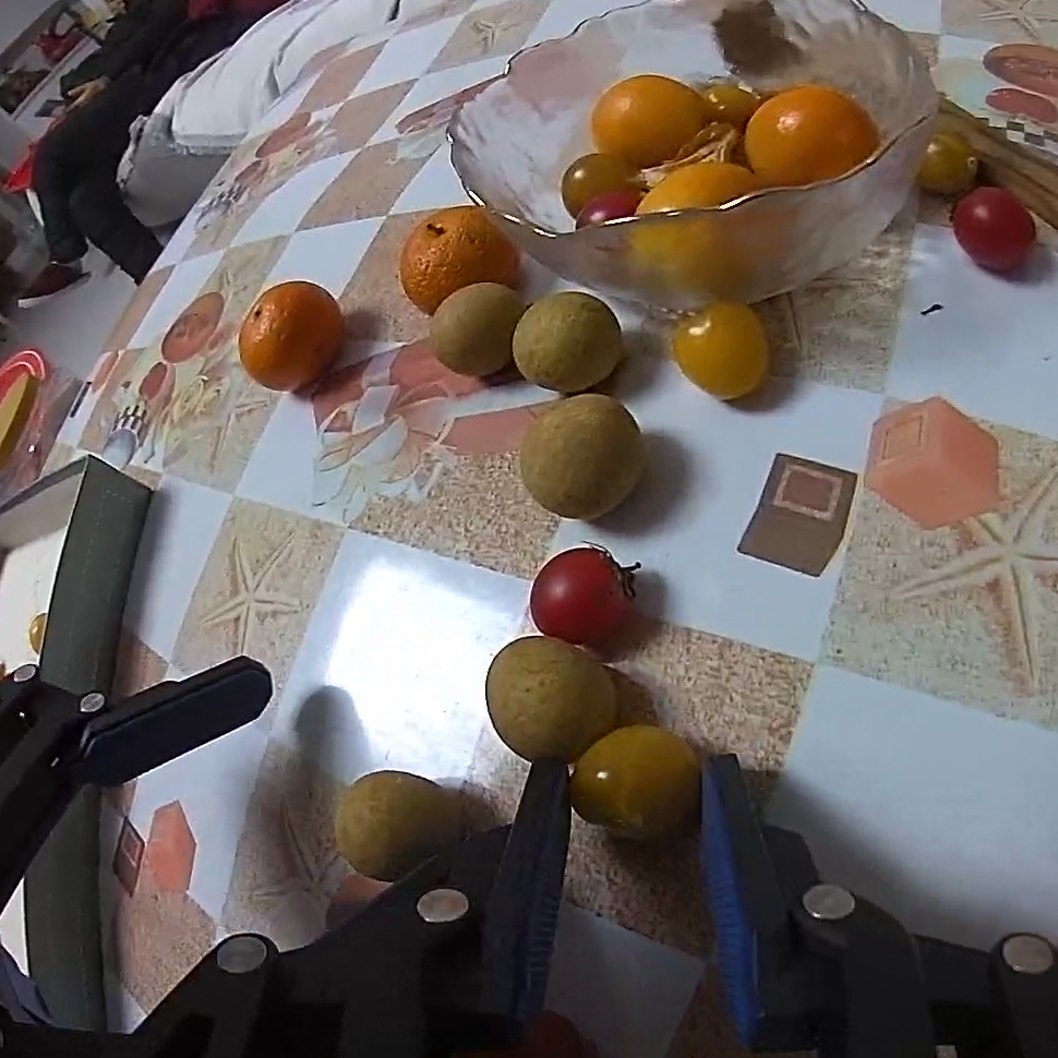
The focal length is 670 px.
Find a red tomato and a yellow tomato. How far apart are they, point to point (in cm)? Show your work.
Red tomato: at (582, 593), depth ≈ 13.1 cm
Yellow tomato: at (634, 782), depth ≈ 11.3 cm
Offset across the image ≈ 3.4 cm
Depth offset = 13.1 − 11.3 = 1.8 cm
Straight-line distance = √(offset across the image² + depth offset²) = √(3.4² + 1.8²) = 3.8 cm
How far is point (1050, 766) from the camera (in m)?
0.108
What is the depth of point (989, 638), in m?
0.118
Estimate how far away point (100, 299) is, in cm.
175.5
